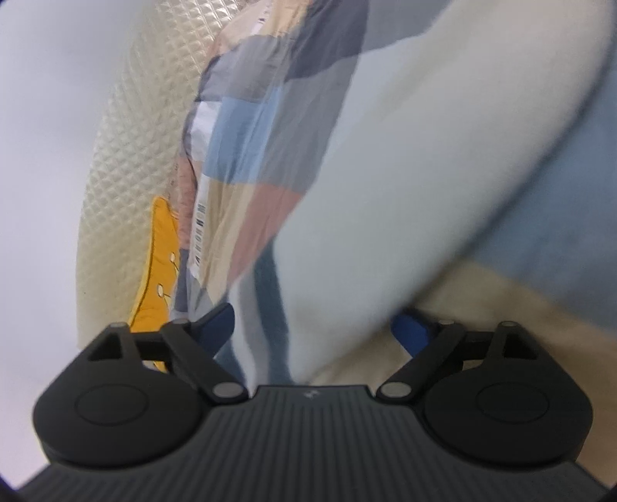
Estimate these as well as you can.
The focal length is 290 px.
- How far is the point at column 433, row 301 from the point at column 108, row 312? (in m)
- 1.325 m
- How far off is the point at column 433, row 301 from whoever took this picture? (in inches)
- 4.7 in
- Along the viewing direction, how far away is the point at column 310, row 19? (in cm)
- 36.5 cm
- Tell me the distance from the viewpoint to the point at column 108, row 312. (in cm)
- 97.7 cm
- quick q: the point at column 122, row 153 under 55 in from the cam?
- yes
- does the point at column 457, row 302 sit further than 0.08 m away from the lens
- yes
